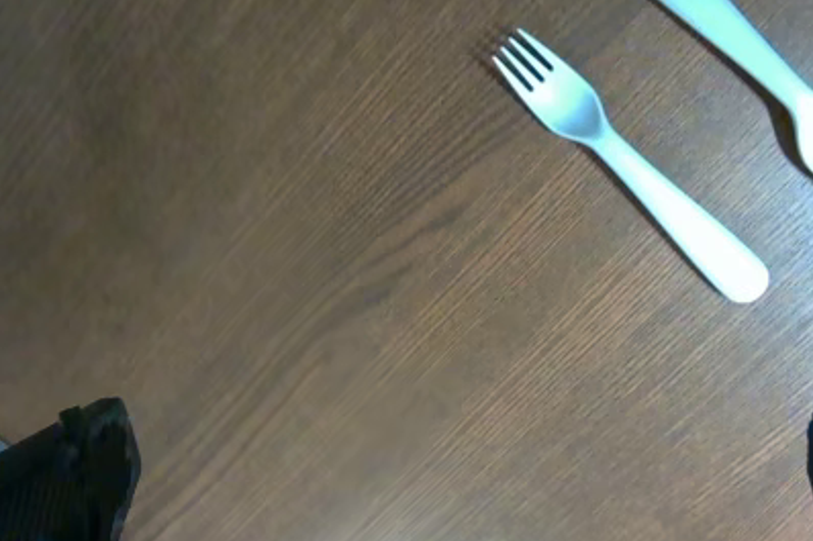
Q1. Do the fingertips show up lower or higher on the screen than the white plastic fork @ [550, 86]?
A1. Lower.

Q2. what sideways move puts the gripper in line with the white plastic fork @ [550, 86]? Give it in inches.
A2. 1.6 inches right.

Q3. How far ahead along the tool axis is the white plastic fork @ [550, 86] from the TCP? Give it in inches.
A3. 8.4 inches.

